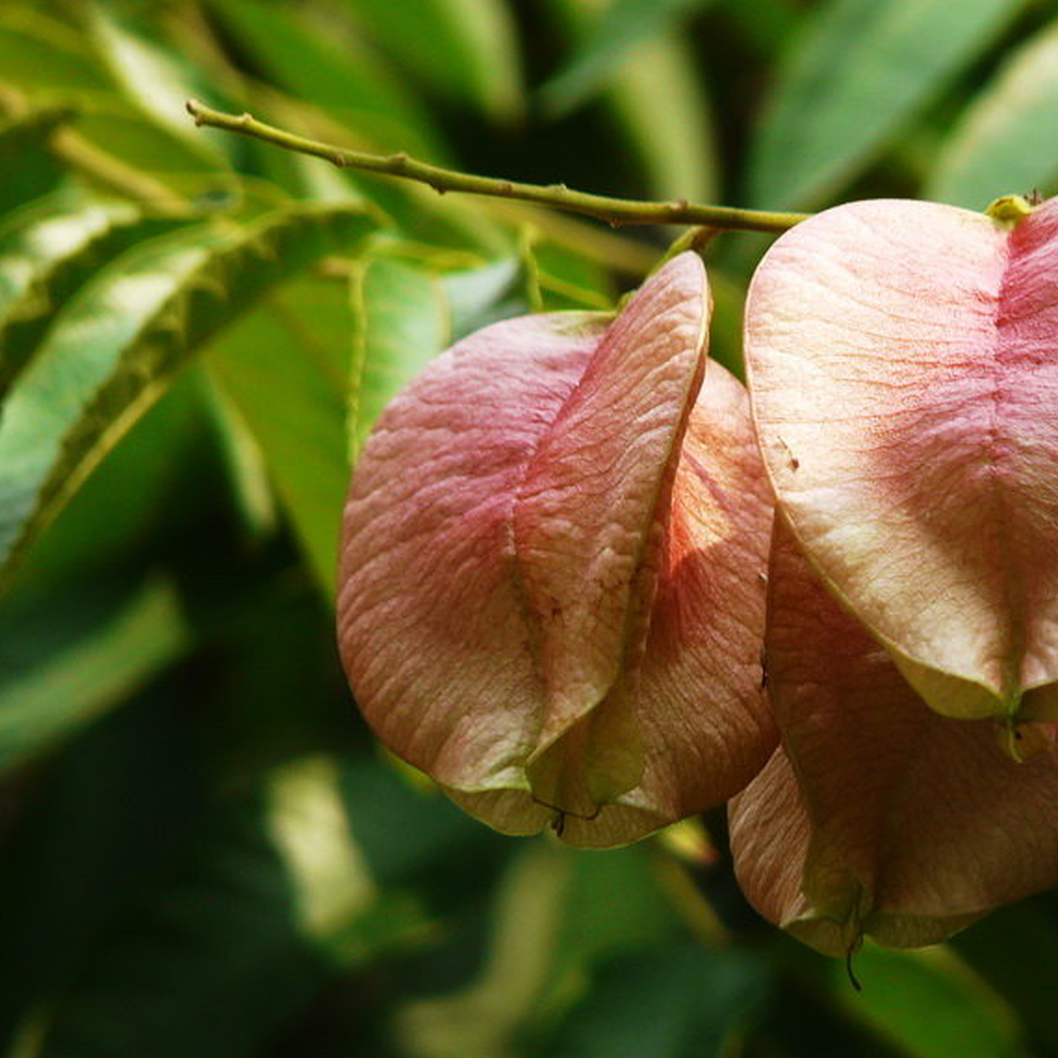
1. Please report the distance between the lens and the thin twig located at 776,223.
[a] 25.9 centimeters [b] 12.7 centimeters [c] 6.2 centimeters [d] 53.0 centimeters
a
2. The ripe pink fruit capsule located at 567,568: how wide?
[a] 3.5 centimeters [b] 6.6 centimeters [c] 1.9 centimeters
a
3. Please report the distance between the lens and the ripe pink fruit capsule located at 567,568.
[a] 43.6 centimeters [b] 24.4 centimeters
b
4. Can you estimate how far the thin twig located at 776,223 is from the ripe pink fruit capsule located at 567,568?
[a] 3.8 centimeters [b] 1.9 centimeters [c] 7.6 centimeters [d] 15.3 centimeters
a
